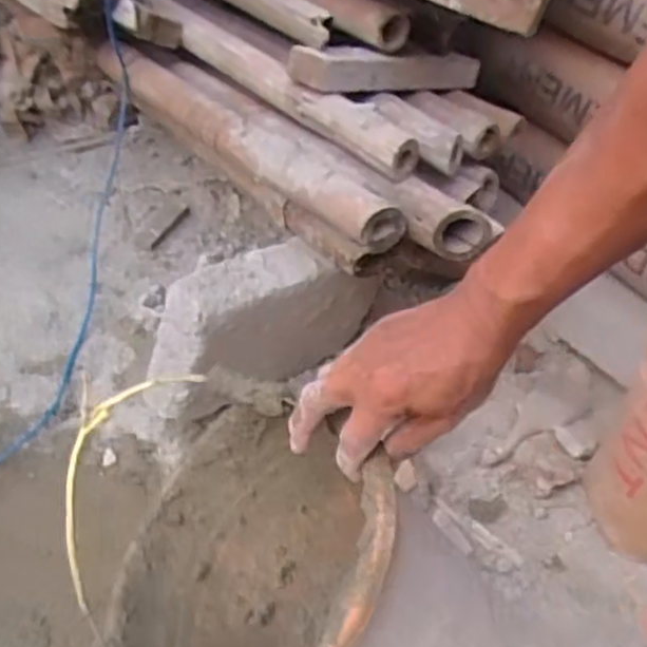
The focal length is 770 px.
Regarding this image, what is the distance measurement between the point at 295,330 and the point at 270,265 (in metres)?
0.109

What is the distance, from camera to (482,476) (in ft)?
3.168

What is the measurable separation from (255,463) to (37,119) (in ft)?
3.482

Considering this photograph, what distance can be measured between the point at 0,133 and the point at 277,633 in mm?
1145

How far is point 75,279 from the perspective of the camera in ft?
3.818

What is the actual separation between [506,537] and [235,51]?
65.6 centimetres

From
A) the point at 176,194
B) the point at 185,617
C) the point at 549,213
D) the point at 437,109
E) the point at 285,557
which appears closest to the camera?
the point at 549,213

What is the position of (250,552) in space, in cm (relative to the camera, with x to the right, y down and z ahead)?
(-6.5, 20.3, 68.6)

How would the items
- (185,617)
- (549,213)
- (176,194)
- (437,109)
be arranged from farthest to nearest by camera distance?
(176,194), (437,109), (185,617), (549,213)

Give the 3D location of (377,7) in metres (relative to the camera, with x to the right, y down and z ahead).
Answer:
(0.059, -0.357, 0.886)

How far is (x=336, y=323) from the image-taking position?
1058 millimetres

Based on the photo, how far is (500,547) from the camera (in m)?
0.899

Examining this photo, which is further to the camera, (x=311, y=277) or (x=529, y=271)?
(x=311, y=277)

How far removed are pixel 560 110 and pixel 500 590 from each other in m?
0.636

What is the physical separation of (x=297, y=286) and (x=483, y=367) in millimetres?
471

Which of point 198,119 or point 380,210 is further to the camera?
point 198,119

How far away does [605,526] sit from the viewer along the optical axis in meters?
0.870

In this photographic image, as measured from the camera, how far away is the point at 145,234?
1.238 m

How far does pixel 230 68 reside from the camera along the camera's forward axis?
971 millimetres

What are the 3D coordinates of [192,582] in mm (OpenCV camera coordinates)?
(-112, 221, 656)

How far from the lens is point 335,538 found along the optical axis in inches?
27.40

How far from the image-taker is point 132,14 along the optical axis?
0.992m

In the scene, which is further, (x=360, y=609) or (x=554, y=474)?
(x=554, y=474)
